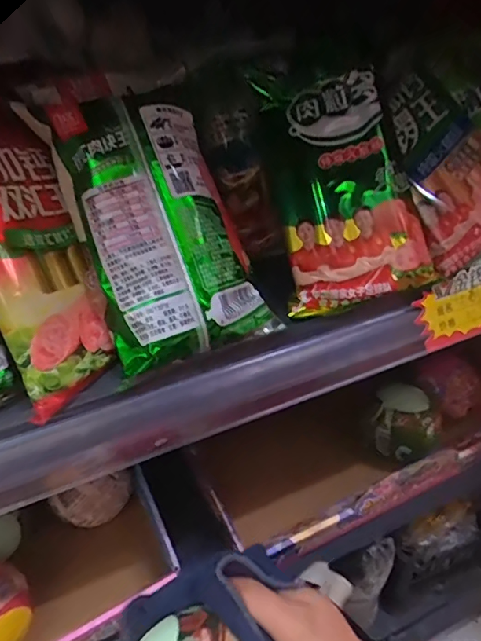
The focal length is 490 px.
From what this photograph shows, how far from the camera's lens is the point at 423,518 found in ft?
2.265

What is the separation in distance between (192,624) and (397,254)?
279 mm

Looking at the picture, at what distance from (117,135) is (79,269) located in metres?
0.095

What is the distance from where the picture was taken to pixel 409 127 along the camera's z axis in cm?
42.3

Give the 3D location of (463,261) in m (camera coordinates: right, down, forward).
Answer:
(0.185, -0.049, 0.405)

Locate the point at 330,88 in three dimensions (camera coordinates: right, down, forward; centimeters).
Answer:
(7.2, -18.5, 39.0)

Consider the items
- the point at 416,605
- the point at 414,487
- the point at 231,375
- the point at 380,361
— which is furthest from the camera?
the point at 416,605

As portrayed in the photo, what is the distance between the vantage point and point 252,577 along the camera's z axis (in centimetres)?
27.9

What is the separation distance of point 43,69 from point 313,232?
234 millimetres

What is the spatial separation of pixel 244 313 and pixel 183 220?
7.3 centimetres

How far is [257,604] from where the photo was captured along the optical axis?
26.7 centimetres

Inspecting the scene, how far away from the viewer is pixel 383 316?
38.2 centimetres

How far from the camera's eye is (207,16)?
0.457 m

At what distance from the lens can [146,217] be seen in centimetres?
31.4

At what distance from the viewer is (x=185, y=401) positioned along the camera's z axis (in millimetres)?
337

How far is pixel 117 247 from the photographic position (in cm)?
31.2

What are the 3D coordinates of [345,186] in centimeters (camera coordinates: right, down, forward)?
(8.3, -10.6, 38.5)

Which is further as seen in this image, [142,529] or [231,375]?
[142,529]

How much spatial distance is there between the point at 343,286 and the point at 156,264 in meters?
0.149

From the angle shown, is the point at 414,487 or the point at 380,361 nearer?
the point at 380,361

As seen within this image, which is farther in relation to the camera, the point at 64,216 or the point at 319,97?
the point at 319,97

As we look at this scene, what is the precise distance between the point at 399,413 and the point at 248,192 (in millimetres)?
326

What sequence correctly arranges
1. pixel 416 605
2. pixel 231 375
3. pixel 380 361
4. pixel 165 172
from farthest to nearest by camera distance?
pixel 416 605 → pixel 380 361 → pixel 231 375 → pixel 165 172
